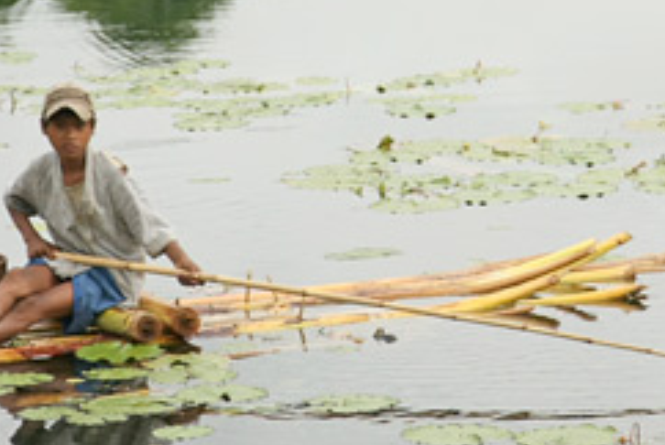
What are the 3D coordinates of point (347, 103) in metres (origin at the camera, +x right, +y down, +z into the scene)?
(0.07, -0.55, 26.03)

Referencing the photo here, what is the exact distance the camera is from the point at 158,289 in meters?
20.2

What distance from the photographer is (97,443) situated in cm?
1676

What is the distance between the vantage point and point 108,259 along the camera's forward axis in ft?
60.4

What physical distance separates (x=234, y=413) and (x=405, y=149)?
6.77 m

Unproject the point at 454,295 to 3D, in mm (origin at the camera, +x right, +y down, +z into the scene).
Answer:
(421, 251, 19394)

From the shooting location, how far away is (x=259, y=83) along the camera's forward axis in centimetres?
2676

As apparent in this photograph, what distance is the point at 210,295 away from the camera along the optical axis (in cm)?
1969

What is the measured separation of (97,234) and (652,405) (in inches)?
98.8

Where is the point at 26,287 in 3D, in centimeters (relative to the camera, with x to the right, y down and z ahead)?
(-101, 21, 1856)

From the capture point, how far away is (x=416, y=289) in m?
19.5

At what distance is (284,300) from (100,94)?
7.02m

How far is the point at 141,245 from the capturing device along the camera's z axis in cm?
1867

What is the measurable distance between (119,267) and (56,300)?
316 millimetres

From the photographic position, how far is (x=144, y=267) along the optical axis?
58.9ft

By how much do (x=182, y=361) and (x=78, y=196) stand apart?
3.06 ft

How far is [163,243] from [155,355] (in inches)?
17.3

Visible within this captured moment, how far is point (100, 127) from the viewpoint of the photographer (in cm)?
2516
